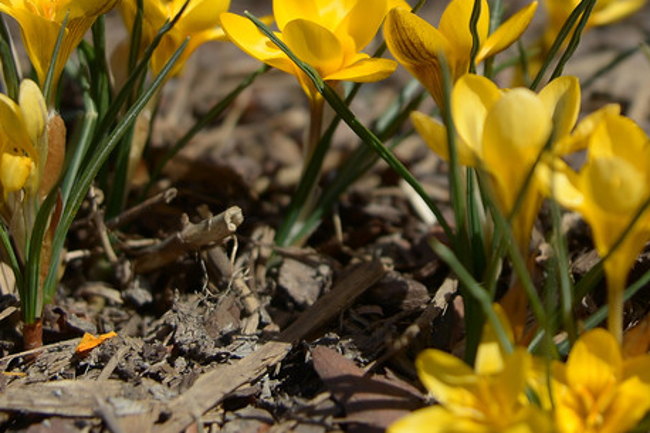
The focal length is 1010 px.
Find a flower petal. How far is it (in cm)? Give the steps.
Pixel: (436, 429)
Opposite edges: (386, 428), (490, 429)
Span in the image = √((490 - 386)² + (429 - 428)²) = 104 px
True span ≈ 2.2 cm
Distance from the camera = focal length × true span / span in the image = 1010 × 2.2 / 104 = 21.4 cm
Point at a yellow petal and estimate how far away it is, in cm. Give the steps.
Pixel: (514, 139)
Opposite edges: (504, 212), (522, 88)
Span in the image = √((522 - 504)² + (212 - 88)²) = 125 px
True span ≈ 2.9 cm
Distance from the camera = focal length × true span / span in the image = 1010 × 2.9 / 125 = 23.4 cm
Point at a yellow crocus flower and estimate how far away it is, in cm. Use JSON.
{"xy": [635, 195], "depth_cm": 22.1}
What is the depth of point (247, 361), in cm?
29.7
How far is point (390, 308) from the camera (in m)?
0.323
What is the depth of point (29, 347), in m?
0.295
